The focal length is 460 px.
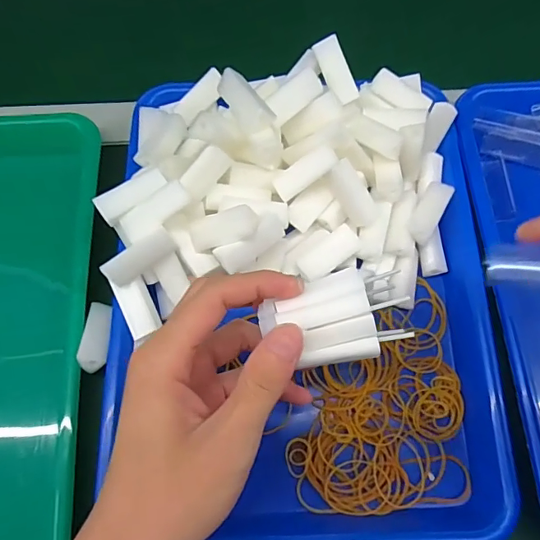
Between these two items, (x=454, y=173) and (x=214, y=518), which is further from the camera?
(x=454, y=173)

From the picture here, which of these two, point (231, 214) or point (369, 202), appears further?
point (369, 202)

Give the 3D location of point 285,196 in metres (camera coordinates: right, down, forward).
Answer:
(0.011, -0.049, 0.313)

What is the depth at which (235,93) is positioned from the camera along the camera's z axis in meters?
0.306

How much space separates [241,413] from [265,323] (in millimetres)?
43

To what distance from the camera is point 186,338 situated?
20.8 cm

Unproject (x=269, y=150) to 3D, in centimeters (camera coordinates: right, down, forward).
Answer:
(0.0, -7.9, 30.7)

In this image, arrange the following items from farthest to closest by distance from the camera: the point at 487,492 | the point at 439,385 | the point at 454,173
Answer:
the point at 454,173 > the point at 439,385 > the point at 487,492

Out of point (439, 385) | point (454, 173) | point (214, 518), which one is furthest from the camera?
point (454, 173)

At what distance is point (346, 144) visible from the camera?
0.312 metres

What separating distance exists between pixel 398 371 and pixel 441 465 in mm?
63

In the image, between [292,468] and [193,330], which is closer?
[193,330]

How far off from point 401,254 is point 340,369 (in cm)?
9.1

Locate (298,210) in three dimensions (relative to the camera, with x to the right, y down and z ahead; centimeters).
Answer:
(2.0, -4.1, 32.4)

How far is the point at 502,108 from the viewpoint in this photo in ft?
1.211

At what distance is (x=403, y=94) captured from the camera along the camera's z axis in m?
0.340

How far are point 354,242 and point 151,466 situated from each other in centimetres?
19.2

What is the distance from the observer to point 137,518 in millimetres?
193

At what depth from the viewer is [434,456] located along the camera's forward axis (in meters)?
0.288

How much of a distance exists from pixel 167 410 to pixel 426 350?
0.624ft

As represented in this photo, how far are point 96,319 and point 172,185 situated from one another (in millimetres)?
105

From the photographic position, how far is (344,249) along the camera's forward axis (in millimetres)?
316

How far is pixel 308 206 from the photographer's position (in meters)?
0.324
